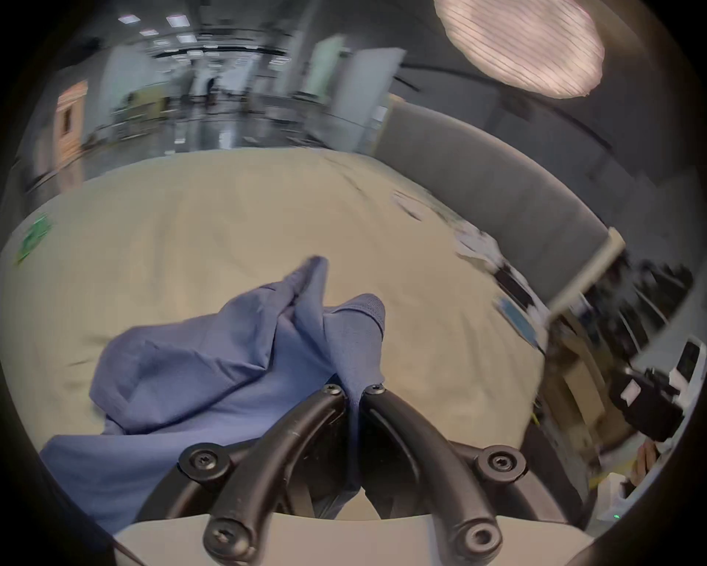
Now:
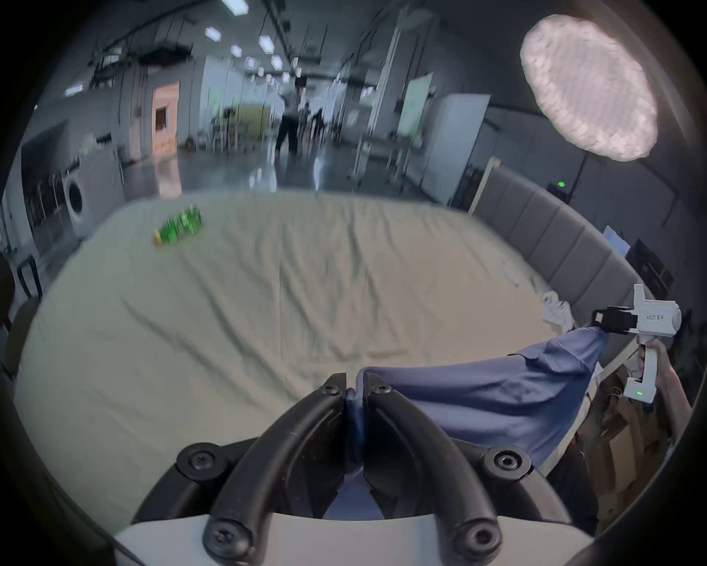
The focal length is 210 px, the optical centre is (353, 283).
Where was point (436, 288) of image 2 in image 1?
[263, 228]
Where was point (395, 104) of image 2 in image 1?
[303, 66]
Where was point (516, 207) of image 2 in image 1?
[415, 137]
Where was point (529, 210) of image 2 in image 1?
[432, 138]
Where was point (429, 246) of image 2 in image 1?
[282, 182]
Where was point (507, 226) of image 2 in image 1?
[406, 160]
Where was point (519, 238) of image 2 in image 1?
[422, 171]
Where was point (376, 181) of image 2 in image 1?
[277, 140]
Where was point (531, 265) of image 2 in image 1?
[439, 199]
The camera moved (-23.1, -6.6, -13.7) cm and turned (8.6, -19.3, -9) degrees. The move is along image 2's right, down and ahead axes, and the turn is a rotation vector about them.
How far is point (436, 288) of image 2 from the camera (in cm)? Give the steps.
In image 1: (263, 228)
Lens distortion: too large to triangulate
Depth ~ 50.6 cm
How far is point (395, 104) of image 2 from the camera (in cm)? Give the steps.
In image 1: (303, 66)
Lens distortion: too large to triangulate
Depth ~ 413.5 cm
